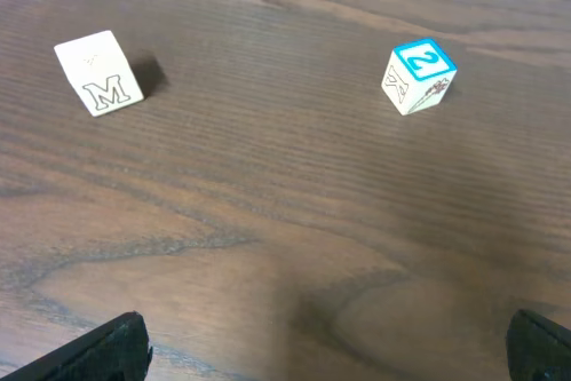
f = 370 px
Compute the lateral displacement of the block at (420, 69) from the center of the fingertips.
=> right by 57mm
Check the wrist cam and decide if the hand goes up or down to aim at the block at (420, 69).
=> up
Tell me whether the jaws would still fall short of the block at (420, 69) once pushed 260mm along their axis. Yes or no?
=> no
